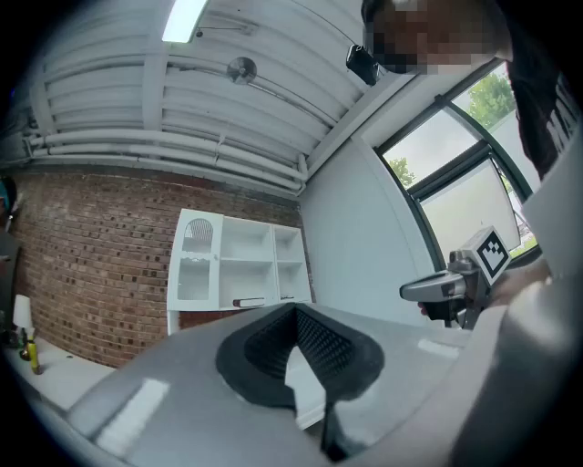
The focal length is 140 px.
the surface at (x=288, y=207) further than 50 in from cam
Yes

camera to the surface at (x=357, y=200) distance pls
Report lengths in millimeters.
1137 mm

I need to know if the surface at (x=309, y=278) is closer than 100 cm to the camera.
No

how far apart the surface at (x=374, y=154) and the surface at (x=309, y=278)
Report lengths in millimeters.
1411 mm

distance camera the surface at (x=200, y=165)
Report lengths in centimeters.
115.9 cm

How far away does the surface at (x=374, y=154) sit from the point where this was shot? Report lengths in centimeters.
99.7 cm

